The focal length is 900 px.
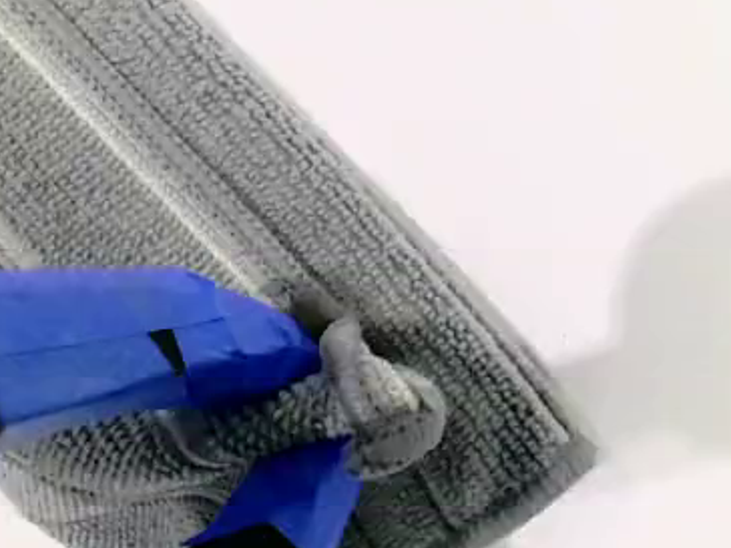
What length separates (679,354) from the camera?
155 mm

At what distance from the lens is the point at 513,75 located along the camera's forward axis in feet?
0.513

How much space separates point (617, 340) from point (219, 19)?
0.094m

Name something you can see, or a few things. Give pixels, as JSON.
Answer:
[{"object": "towel", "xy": [85, 233]}]

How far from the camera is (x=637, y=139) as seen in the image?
0.497 ft

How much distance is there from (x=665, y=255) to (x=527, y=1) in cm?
4.9

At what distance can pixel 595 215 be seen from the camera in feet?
0.514

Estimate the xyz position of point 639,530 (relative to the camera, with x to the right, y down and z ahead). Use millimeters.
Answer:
(49, 46, 159)

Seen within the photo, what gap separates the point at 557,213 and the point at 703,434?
4.7 cm

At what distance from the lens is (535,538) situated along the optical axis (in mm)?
165

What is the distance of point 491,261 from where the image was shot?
0.163 meters

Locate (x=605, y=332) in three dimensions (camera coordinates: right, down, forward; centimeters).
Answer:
(4.3, 1.0, 15.9)

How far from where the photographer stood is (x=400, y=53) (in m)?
0.163

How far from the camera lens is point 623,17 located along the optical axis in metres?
0.147

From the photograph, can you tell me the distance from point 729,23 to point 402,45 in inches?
2.16
